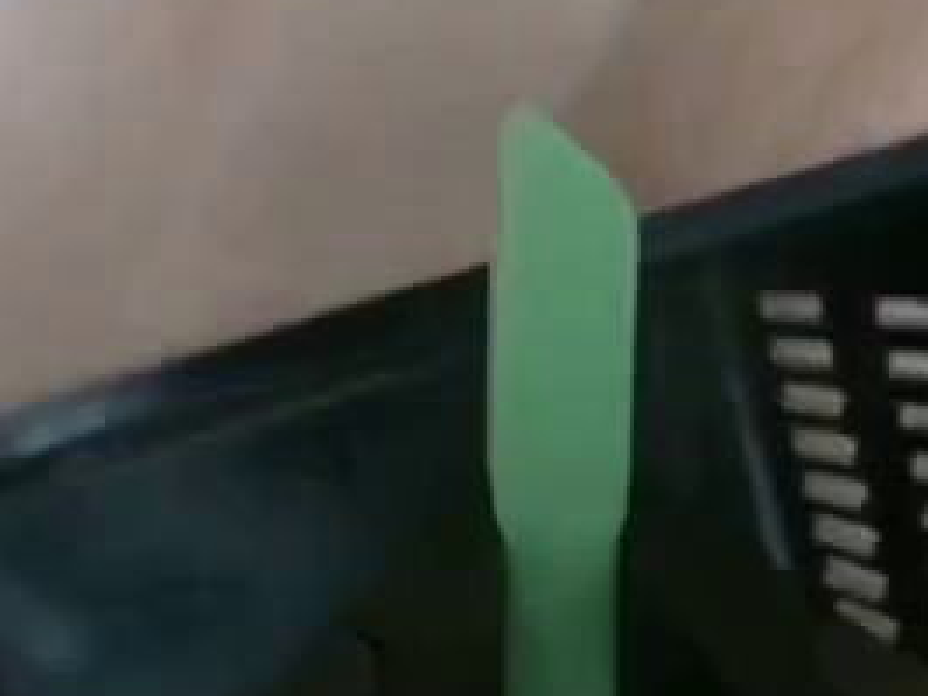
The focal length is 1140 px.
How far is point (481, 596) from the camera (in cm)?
7.7
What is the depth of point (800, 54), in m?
0.17
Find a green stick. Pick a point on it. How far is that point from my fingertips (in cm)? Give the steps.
Where the fingertips would meet: pixel (554, 514), depth ≈ 11.0 cm
Green stick: pixel (562, 445), depth ≈ 8.8 cm
Forward = object depth - fingertip depth = 8.8 - 11.0 = -2.2 cm
Right of the fingertips ≈ -0.1 cm
Down from the fingertips ≈ -0.9 cm
Total distance = √(forward² + right² + down²) = √((-2.2)² + (-0.1)² + (-0.9)²) = 2.4 cm
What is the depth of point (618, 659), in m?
0.09
